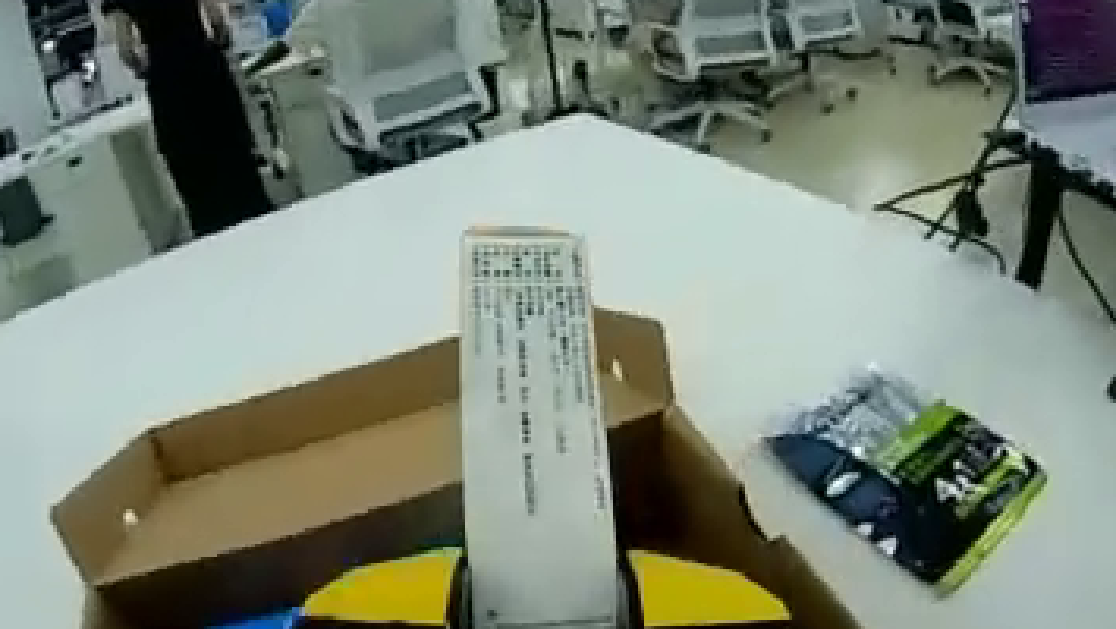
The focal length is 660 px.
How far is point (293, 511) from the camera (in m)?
0.286
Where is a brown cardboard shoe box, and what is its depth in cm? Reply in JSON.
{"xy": [231, 507], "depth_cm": 31.0}
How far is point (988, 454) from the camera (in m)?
0.311
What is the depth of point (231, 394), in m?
0.518
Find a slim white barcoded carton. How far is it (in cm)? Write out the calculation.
Location: (532, 410)
Edge pixels: (467, 516), (612, 510)
Size in pixels = sqrt((612 - 467)^2 + (516 - 510)^2) = 145 px
True size ≈ 2.7 cm
Distance from the camera = focal length * true size / size in pixels = 660 * 2.7 / 145 = 12.3 cm
